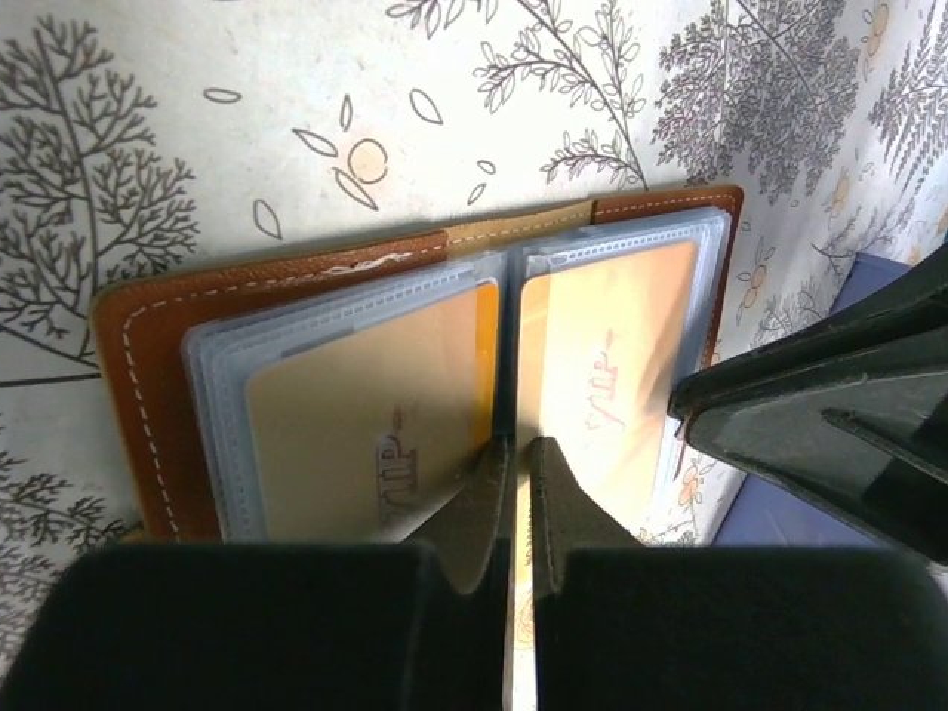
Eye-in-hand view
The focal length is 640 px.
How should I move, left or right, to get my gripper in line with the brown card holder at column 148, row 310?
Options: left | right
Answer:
left
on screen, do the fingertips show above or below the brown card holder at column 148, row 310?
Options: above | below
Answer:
below
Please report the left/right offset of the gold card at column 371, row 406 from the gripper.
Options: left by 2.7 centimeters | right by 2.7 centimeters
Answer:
left by 2.7 centimeters
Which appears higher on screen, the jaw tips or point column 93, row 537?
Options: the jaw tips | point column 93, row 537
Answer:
the jaw tips
